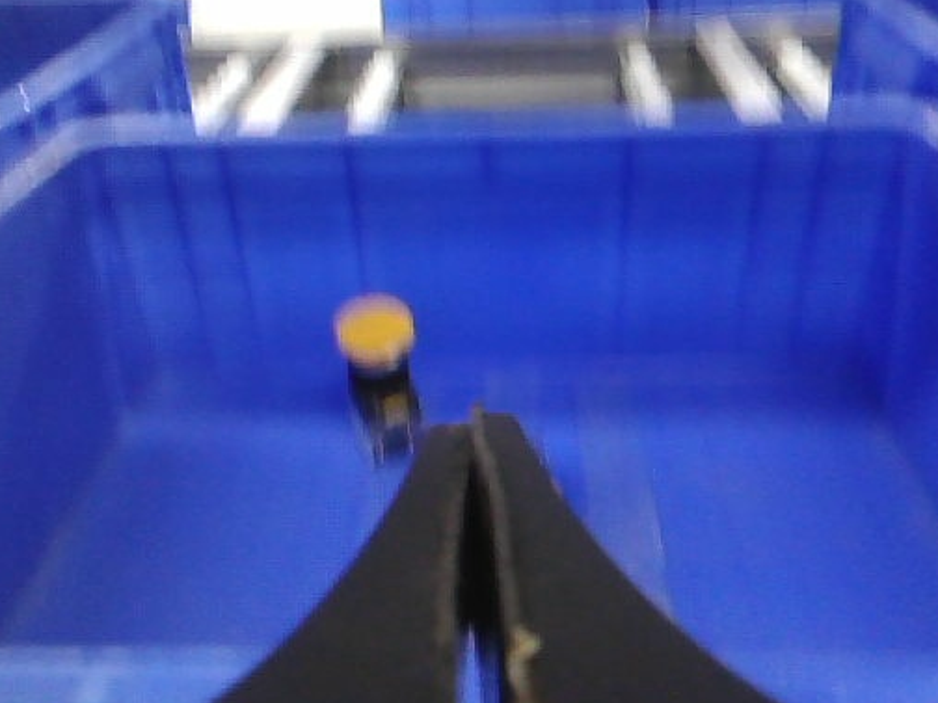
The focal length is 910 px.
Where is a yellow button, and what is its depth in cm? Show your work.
Pixel: (375, 324)
Edge pixels: (335, 331), (414, 331)
Size in pixels = 414 - 335 = 79 px
Actual size ≈ 3.8 cm
Depth = focal length · actual size / size in pixels = 910 · 3.8 / 79 = 43.8 cm
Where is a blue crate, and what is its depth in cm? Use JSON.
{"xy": [767, 343], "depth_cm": 50.6}
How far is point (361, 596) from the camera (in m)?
0.076
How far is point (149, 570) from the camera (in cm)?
41.9
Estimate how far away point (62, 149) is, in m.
0.451
